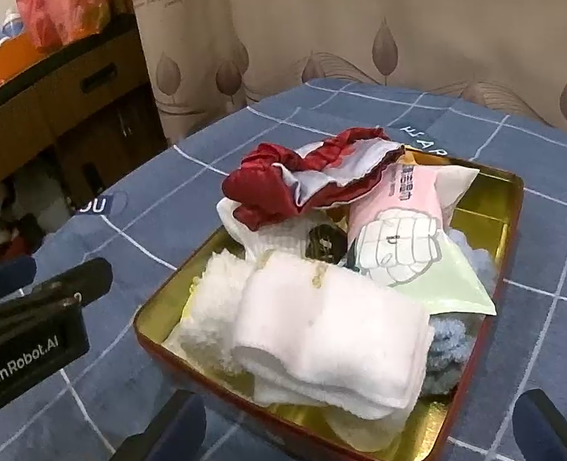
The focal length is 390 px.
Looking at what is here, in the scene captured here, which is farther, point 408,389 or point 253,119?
point 253,119

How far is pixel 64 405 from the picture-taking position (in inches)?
8.78

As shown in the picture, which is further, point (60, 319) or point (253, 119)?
point (253, 119)

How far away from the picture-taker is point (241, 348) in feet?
0.425

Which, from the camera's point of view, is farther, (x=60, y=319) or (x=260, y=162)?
(x=260, y=162)

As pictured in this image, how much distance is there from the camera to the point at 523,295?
0.727 feet

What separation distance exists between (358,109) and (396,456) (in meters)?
0.436

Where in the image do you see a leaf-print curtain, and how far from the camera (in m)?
(488, 12), 0.380 m

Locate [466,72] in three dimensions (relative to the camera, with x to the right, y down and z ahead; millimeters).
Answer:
(233, -222, 454)

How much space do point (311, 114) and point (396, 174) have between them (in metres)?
0.311

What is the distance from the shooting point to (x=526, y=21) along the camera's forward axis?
0.352 meters

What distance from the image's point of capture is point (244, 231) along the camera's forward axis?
0.784ft

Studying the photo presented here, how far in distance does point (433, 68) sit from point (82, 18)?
718mm

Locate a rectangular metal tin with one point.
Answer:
(510,207)

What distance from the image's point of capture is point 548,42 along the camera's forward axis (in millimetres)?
346

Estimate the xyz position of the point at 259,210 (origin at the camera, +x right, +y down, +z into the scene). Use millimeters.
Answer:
(-14, -11, 221)

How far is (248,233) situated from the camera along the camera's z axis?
0.235 meters

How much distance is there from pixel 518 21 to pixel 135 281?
0.495 m

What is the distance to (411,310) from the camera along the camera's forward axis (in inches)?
6.03
